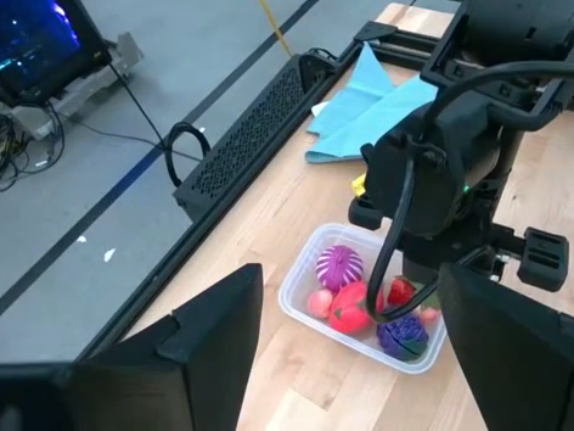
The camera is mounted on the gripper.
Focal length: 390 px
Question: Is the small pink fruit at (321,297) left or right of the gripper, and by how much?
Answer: Left: 7mm

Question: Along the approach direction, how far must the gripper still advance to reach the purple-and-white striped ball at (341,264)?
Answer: Around 304mm

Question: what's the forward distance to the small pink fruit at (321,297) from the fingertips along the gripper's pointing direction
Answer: Around 286mm

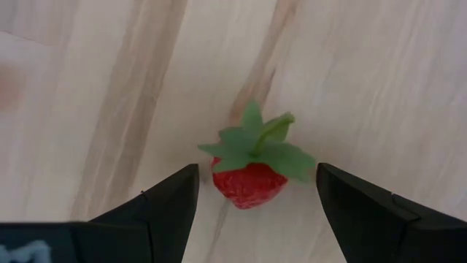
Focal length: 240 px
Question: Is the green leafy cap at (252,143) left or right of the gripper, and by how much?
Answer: Left: 4mm

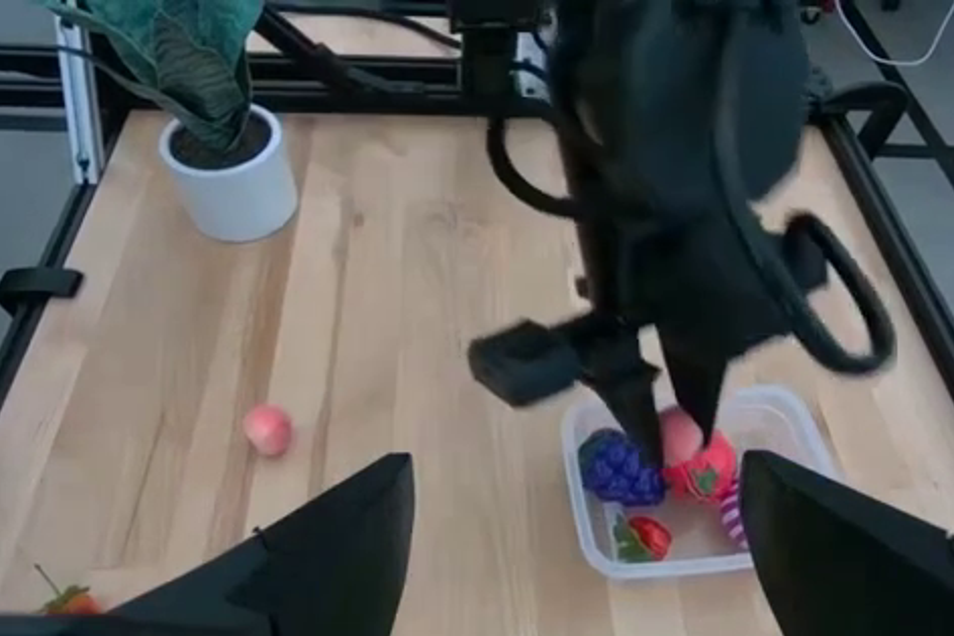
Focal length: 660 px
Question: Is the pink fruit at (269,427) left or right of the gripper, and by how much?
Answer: Left: 175mm

